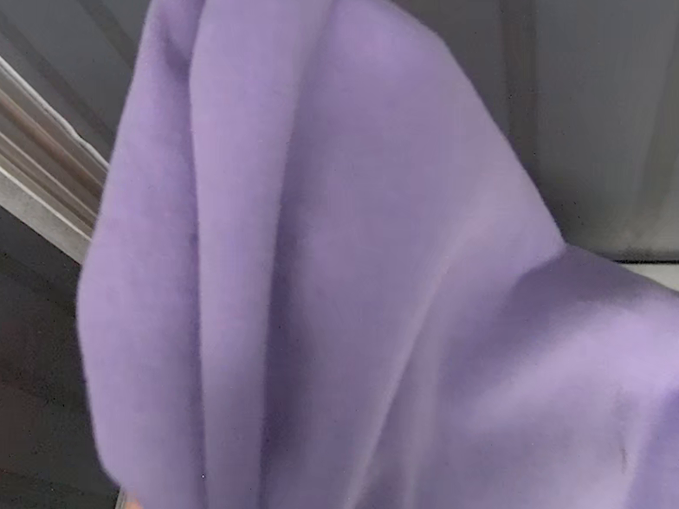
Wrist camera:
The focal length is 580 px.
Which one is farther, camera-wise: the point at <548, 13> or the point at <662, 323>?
The point at <548, 13>
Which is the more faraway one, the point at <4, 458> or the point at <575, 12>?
The point at <4, 458>
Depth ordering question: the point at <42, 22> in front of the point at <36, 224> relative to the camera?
Yes
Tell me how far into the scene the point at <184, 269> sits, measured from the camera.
Roughly 9.7 cm
